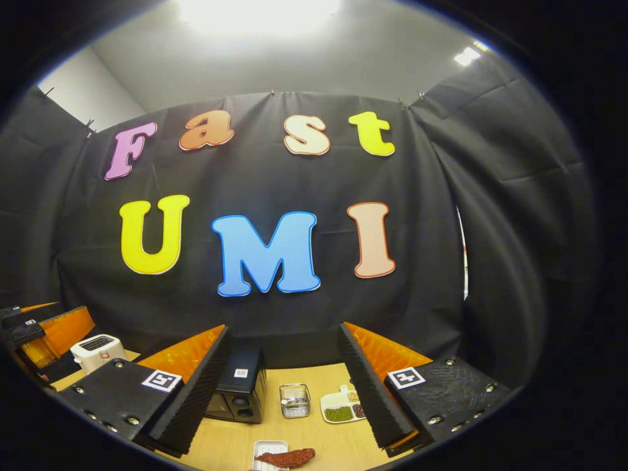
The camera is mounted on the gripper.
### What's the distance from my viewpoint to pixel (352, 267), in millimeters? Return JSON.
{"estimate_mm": 676}

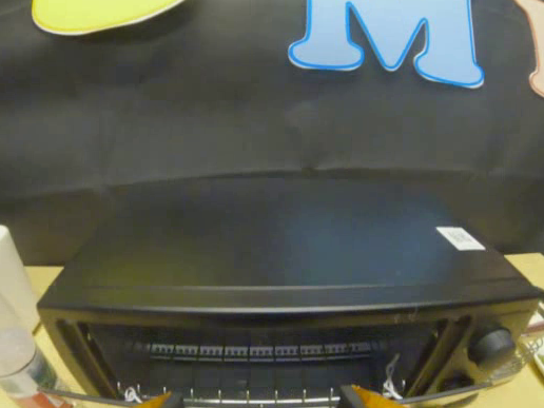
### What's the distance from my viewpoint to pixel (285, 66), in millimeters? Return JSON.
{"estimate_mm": 463}

